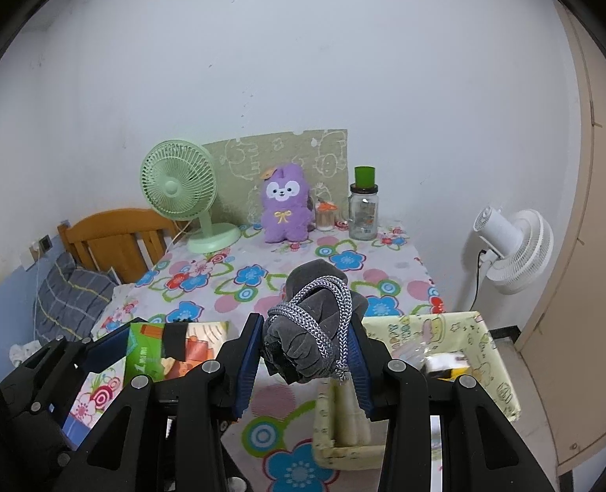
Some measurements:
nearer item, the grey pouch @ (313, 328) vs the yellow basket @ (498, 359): grey pouch
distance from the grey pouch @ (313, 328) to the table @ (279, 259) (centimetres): 48
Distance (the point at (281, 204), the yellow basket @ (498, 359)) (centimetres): 57
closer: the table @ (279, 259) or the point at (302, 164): table @ (279, 259)
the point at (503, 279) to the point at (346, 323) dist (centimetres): 72
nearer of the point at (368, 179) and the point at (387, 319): point at (387, 319)
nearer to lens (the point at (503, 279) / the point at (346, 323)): point at (346, 323)
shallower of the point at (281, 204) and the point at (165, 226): point at (281, 204)
